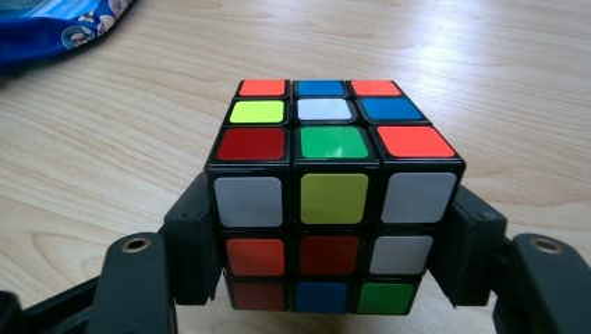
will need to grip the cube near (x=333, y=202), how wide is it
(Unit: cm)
5.4
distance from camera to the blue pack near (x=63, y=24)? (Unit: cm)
21.1
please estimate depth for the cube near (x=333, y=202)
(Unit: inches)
2.7
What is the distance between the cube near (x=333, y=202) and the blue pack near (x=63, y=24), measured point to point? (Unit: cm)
24.8
